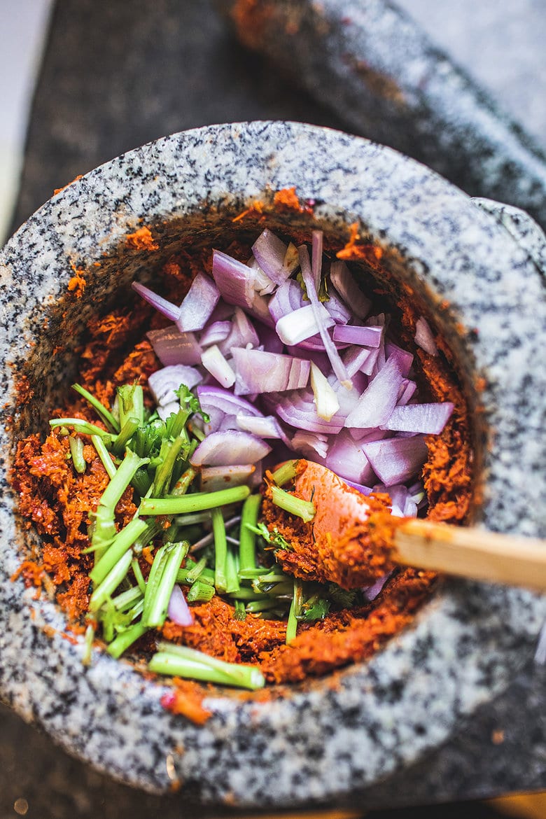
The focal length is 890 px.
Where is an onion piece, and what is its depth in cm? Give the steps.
Position in the image: (318, 318)
Endpoints: (299, 247), (347, 388)
Size in pixels = √((347 − 299)² + (388 − 247)²) = 149 px
Actual size ≈ 4.1 cm
Distance from the camera = focal length × actual size / size in pixels = 890 × 4.1 / 149 = 24.5 cm
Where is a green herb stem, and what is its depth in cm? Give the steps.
Position in the image: (202, 666)
Endpoints: (152, 656), (264, 680)
Size in pixels = √((264 − 152)² + (680 − 656)²) = 115 px
Actual size ≈ 3.0 cm
Distance from the camera = focal length × actual size / size in pixels = 890 × 3.0 / 115 = 23.2 cm
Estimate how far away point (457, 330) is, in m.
0.22
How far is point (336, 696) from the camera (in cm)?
21.3
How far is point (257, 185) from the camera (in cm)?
22.8
